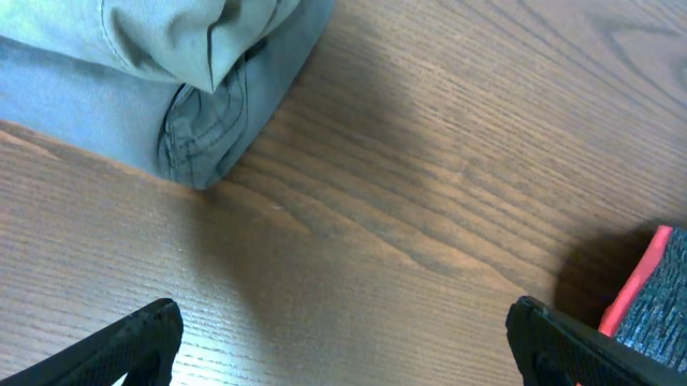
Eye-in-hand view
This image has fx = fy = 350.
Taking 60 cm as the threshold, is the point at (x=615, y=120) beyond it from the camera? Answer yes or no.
No

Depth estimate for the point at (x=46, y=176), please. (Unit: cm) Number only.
17.3

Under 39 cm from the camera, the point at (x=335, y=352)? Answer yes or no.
Yes

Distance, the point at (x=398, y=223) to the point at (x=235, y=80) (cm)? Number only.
12.7

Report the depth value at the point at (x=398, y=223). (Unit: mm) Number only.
224

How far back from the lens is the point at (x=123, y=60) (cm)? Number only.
12.6

